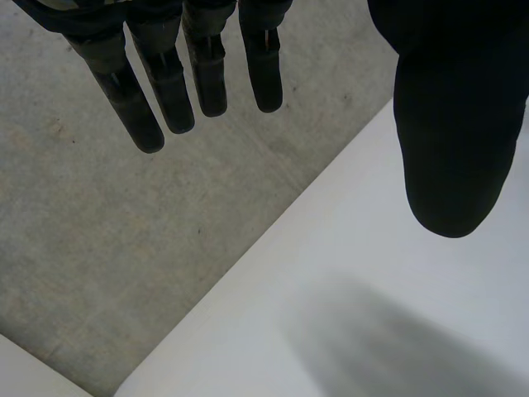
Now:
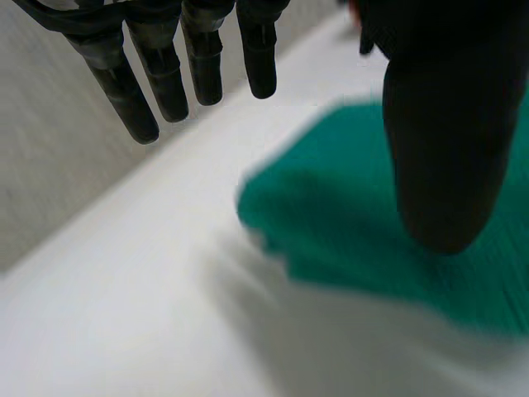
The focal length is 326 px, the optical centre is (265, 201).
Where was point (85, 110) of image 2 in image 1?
[250, 143]
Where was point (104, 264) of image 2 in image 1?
[307, 278]
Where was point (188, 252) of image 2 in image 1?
[418, 254]
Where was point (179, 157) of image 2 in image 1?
[343, 173]
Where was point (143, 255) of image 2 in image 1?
[354, 264]
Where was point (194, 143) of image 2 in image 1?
[355, 158]
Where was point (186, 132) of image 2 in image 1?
[337, 151]
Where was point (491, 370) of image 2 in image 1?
out of view
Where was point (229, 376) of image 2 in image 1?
out of view
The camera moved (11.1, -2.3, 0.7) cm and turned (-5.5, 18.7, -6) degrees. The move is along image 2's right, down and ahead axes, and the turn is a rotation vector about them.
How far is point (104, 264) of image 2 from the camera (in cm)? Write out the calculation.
In image 1: (307, 278)
Lens distortion: small
With the camera's turn undone = (307, 278) rotated by (5.5, -18.7, 6) degrees = (193, 245)
Shift in x = 193 - 104 = 89 px
Pixels from centre = 193 - 265 = -72 px
Depth = (focal length · move right - pixels from centre · move ahead) / shift = (326 · 11.1 - (-72) · 0.7) / 89 = (3618.6 - (-50.4)) / 89 = 3669 / 89 = 41.2 cm
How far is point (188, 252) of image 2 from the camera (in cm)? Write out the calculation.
In image 1: (418, 254)
Lens distortion: small
With the camera's turn undone = (418, 254) rotated by (5.5, -18.7, 6) degrees = (297, 228)
Shift in x = 297 - 188 = 109 px
Pixels from centre = 297 - 265 = 32 px
Depth = (focal length · move right - pixels from centre · move ahead) / shift = (326 · 11.1 - 32 · 0.7) / 109 = (3618.6 - 22.4) / 109 = 3596.2 / 109 = 33.0 cm
